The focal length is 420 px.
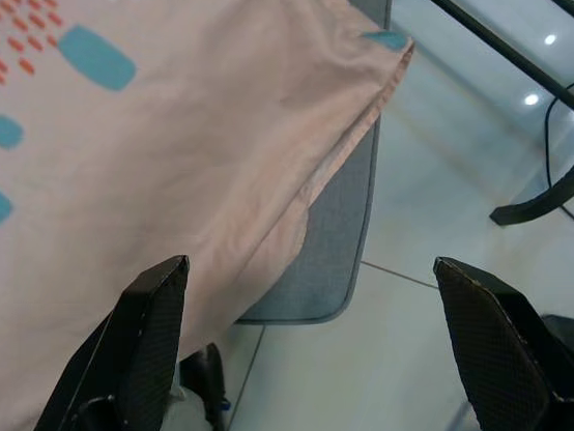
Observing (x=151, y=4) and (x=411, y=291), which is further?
(x=411, y=291)

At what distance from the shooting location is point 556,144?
71.7 cm

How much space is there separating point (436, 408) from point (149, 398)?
70.0 cm

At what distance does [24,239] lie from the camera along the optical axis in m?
0.195

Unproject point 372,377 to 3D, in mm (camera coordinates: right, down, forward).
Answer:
(136, 258, 666)

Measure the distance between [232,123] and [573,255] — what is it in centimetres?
68.4

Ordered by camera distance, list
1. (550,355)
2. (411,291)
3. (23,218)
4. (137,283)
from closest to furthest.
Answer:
(550,355) < (137,283) < (23,218) < (411,291)

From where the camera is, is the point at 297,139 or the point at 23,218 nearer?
the point at 23,218

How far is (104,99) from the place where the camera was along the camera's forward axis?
209 millimetres

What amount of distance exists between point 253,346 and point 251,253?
42.5 cm

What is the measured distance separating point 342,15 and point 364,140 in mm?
104

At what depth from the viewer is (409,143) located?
0.714 meters

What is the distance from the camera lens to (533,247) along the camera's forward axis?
69.8cm

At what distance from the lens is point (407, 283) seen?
0.689 meters

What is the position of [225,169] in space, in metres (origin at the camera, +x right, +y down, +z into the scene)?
(-0.038, -0.028, 0.258)

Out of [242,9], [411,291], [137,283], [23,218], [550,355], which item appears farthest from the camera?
[411,291]

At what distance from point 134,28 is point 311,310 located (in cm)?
23.1

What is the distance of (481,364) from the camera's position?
0.291 ft

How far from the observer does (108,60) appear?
0.688 ft

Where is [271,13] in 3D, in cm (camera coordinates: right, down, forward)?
(-0.9, -12.1, 25.0)

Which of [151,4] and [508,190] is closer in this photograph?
[151,4]

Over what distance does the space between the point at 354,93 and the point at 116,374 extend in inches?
9.77

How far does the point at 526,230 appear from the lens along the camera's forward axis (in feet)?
2.305
